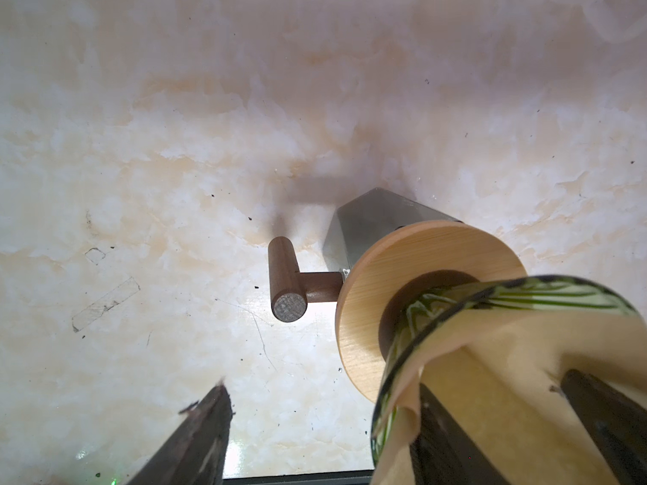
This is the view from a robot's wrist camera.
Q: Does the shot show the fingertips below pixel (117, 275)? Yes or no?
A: yes
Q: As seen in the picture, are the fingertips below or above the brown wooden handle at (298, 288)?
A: below
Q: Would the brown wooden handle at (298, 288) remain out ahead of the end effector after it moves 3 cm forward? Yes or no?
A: yes
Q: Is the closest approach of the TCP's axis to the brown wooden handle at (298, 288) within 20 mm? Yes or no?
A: yes
